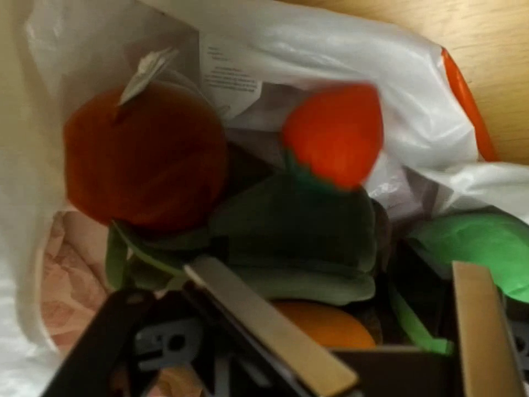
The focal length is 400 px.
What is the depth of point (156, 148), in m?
0.156
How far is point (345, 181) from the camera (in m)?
0.171
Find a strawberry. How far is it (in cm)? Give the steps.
Pixel: (337, 132)
Endpoints: (314, 174), (360, 83)
Size in pixels = sqrt((360 - 314)^2 + (174 - 83)^2) = 102 px
Real size ≈ 4.1 cm
Depth = focal length * real size / size in pixels = 400 * 4.1 / 102 = 16.1 cm
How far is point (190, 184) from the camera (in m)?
0.164
